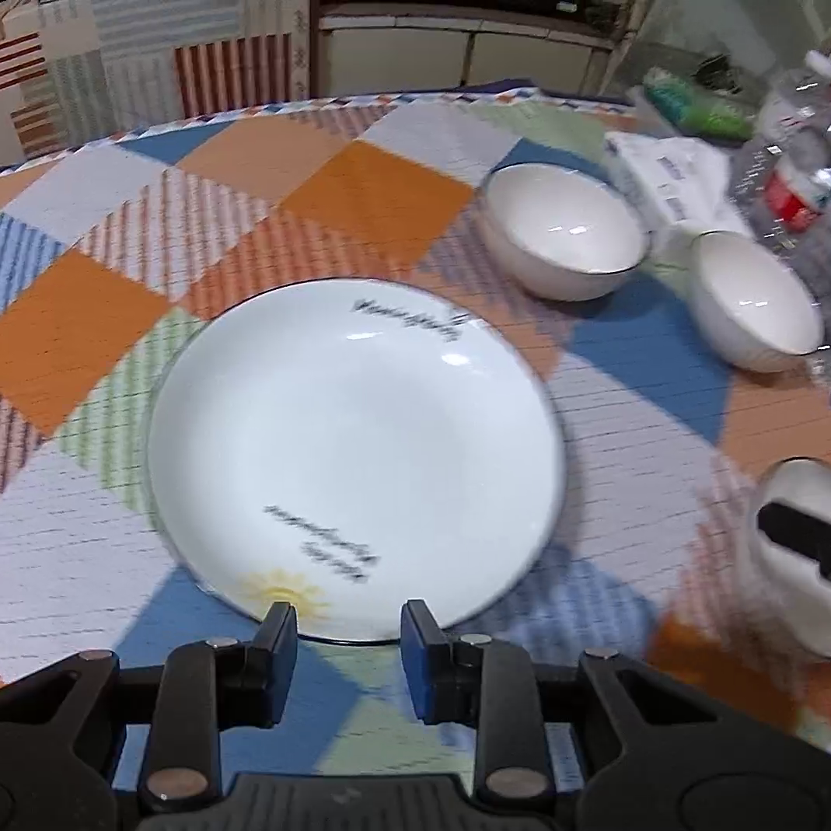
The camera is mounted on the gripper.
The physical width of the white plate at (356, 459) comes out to twenty centimetres.
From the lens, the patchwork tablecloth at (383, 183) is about forty-four centimetres away.
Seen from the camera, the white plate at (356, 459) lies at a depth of thirty centimetres.
